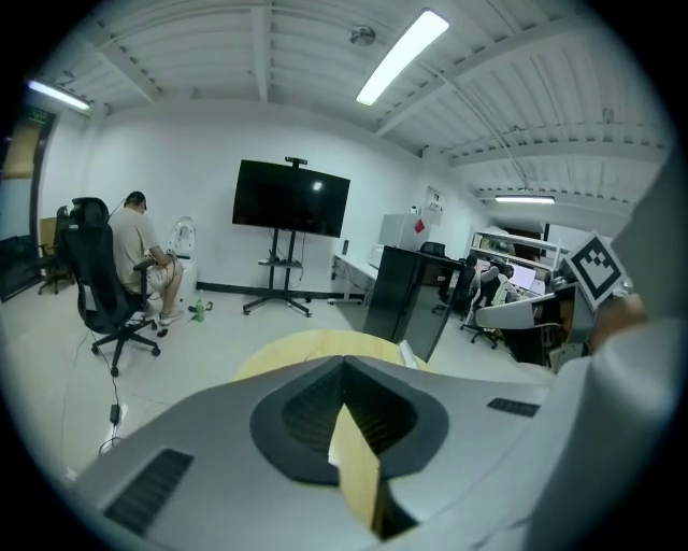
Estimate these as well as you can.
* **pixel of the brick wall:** brick wall not found
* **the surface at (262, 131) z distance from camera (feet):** 8.9
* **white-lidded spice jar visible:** no
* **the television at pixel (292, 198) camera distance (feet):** 8.9
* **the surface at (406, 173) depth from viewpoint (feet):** 13.2
